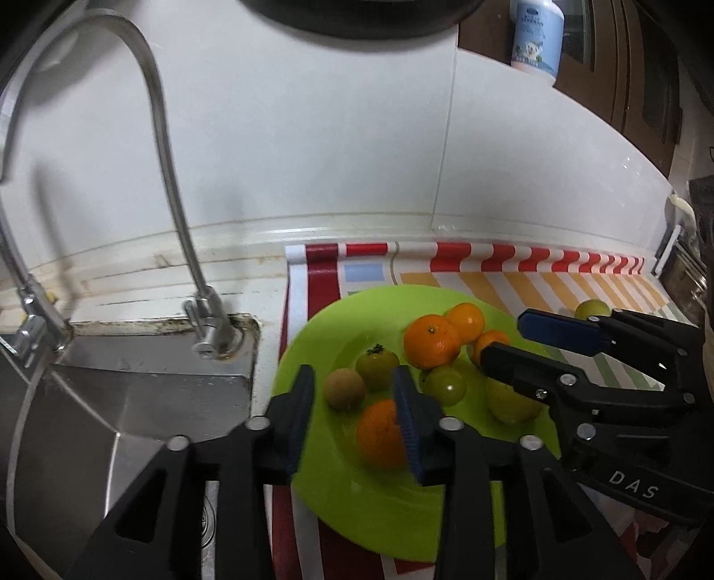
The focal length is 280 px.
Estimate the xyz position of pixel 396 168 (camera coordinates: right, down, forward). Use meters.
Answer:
(0.040, -0.128, 0.237)

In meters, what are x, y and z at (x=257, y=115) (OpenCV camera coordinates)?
(-0.082, -0.161, 0.185)

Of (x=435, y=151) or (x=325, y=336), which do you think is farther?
(x=435, y=151)

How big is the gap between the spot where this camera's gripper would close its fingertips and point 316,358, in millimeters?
59

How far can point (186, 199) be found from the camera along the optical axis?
0.223 metres

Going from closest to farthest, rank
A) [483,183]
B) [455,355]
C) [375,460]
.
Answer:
[375,460], [455,355], [483,183]

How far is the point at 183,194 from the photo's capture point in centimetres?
21.9

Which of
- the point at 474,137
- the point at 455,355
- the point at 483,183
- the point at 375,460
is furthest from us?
the point at 483,183

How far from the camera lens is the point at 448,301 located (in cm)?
23.7

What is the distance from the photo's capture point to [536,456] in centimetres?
5.4

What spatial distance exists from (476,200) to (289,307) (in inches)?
9.00

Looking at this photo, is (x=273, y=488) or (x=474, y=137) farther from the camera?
(x=474, y=137)

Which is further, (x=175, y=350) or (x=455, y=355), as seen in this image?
(x=175, y=350)

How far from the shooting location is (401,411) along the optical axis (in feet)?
0.294

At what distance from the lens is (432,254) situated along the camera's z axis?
10.91 inches

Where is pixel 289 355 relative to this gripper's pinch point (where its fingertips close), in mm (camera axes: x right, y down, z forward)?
(-43, 0, 48)

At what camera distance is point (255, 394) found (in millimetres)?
186

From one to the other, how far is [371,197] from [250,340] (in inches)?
6.99

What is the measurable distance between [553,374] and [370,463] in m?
0.106

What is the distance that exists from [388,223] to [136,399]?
0.304m

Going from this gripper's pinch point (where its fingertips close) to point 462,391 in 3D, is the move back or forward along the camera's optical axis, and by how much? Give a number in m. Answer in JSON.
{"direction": "forward", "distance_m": 0.032}

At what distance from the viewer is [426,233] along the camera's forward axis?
27.9 cm

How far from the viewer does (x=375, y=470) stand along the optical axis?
13.5 cm

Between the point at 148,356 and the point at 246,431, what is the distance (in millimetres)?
219

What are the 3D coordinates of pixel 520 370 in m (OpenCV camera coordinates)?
(0.072, 0.029, 0.100)

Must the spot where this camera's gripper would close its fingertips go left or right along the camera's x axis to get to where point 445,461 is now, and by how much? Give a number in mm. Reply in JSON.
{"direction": "right", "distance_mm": 25}
